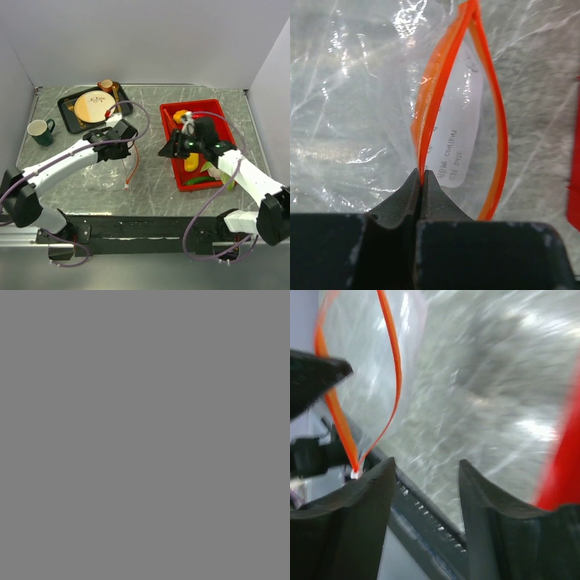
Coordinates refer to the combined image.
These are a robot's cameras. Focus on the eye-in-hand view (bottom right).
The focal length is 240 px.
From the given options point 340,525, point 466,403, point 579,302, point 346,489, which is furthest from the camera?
point 466,403

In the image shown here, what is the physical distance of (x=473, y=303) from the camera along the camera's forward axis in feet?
0.930

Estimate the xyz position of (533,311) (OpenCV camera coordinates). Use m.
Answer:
(0.099, -0.124, 0.236)

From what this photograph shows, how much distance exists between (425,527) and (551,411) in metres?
0.286

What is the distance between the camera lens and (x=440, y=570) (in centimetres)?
40.0

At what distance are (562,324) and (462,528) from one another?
0.288 m

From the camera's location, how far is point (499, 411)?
0.922 ft

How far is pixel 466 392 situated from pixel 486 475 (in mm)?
110

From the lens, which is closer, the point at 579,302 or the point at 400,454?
the point at 579,302

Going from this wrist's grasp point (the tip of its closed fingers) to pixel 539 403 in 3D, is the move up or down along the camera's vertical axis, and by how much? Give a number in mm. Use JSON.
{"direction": "up", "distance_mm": 50}

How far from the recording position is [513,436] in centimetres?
27.3

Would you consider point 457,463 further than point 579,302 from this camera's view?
Yes

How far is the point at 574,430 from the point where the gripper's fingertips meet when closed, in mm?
100

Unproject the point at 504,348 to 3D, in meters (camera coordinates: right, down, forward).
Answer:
(0.077, -0.097, 0.265)

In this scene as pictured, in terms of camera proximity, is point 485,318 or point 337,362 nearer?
point 337,362

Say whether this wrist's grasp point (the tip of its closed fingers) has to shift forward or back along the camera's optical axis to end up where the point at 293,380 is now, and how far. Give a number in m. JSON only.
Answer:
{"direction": "forward", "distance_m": 0.060}

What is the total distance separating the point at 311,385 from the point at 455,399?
17.8cm

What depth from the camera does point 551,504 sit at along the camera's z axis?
175mm

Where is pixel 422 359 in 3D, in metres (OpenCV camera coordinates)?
(-0.019, -0.115, 0.361)

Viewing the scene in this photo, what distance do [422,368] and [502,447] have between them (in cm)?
17.4

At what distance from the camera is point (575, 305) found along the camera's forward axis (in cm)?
21.1

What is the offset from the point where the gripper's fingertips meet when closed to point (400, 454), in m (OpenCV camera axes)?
(-0.058, 0.017, 0.290)

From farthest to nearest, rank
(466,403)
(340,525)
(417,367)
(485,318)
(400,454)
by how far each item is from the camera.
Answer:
(400,454) → (417,367) → (466,403) → (485,318) → (340,525)

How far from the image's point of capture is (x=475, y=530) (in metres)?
0.085

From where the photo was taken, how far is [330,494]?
8.7 centimetres

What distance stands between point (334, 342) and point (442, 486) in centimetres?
44.5

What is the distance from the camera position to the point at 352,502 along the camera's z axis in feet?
0.260
